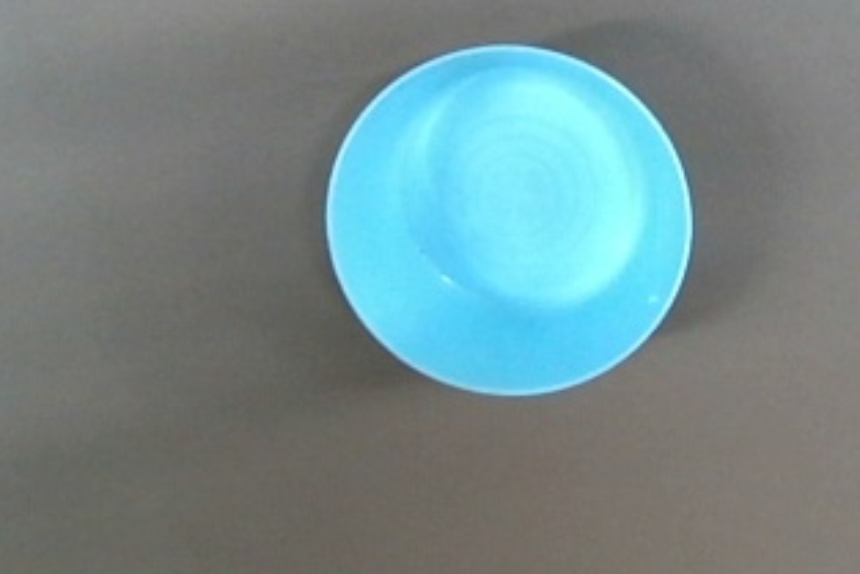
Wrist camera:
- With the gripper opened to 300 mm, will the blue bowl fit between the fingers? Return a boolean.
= True
